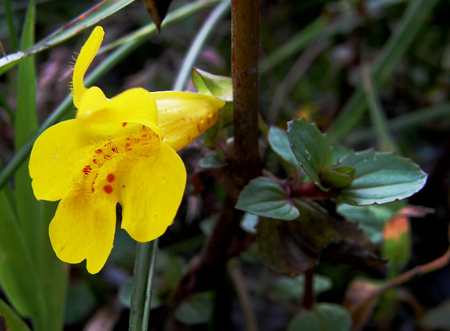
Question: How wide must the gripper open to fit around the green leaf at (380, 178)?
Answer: Best guess: 0.8 centimeters.

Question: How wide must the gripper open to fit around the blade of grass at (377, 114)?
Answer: Best guess: 0.4 centimeters.

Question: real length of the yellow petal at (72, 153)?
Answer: Best guess, 1.8 centimeters.

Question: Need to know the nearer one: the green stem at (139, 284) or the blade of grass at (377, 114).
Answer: I'd say the green stem.

